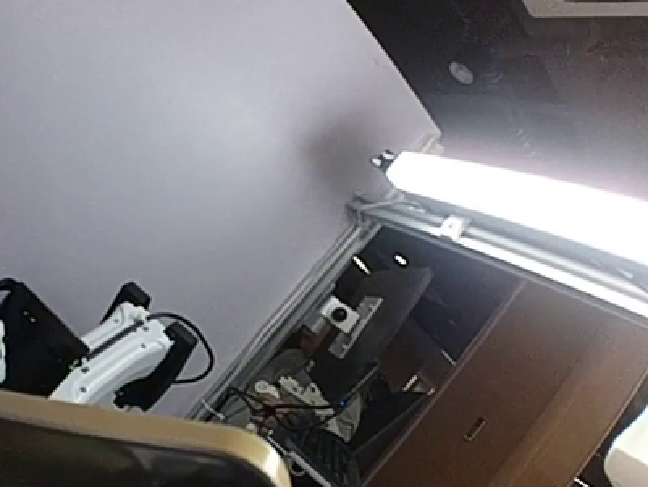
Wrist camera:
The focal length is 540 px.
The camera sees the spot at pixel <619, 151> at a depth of 98.7 inches.
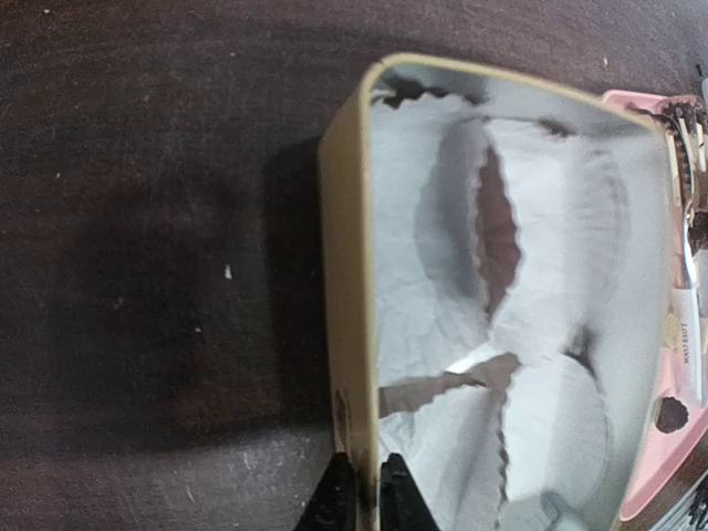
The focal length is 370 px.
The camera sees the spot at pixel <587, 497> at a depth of 4.8 inches.
